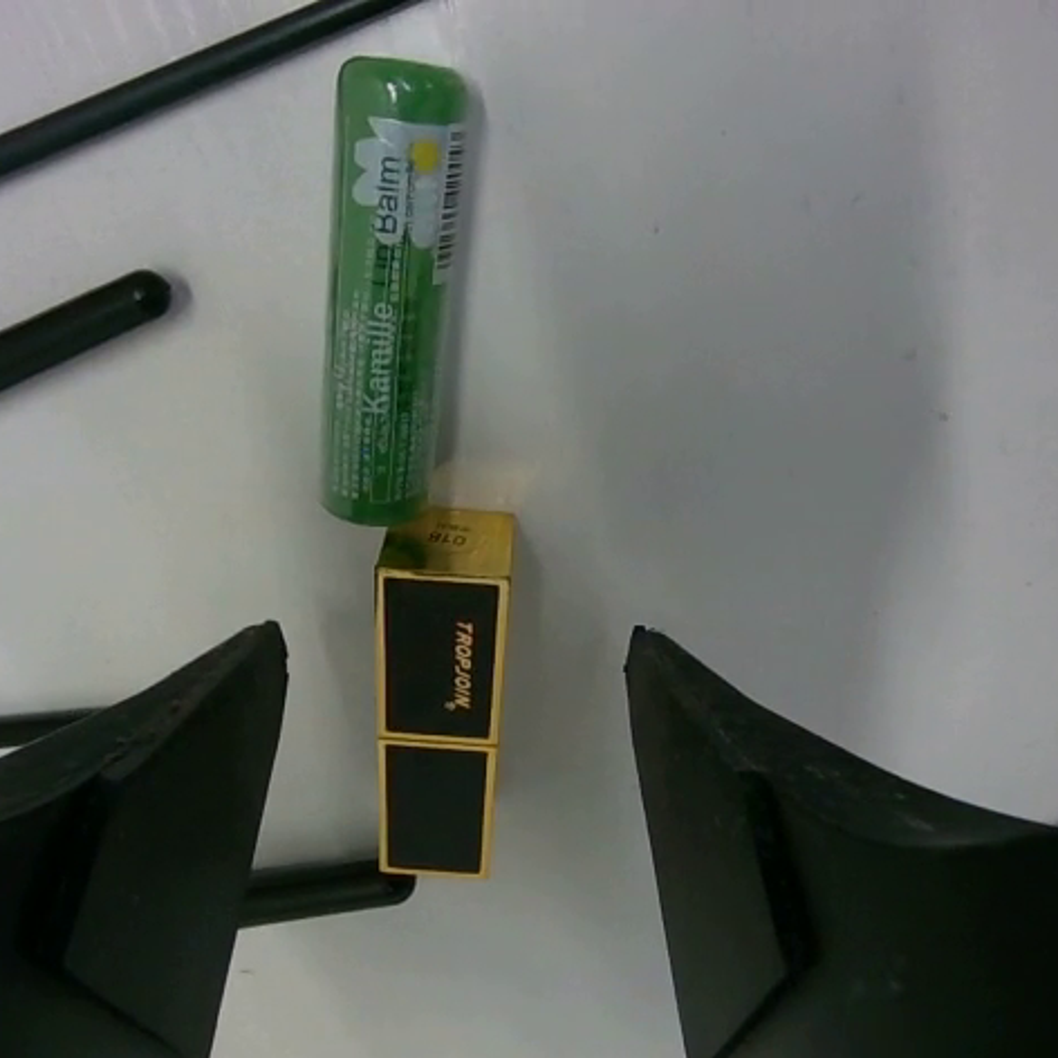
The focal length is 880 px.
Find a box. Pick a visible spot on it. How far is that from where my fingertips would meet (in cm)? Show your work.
Where the fingertips would meet: at (454, 648), depth ≈ 14.9 cm
Box: at (444, 565), depth ≈ 14.6 cm
Ahead = object depth − fingertip depth = 14.6 − 14.9 = -0.3 cm
Right of the fingertips ≈ -0.2 cm
Down from the fingertips ≈ -1.4 cm
Distance = √(ahead² + right² + down²) = √((-0.3)² + (-0.2)² + (-1.4)²) = 1.4 cm
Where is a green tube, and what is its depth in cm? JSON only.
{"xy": [400, 106], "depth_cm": 11.6}
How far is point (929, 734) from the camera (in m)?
0.185
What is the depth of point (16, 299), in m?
0.147
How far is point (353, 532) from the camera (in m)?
0.167
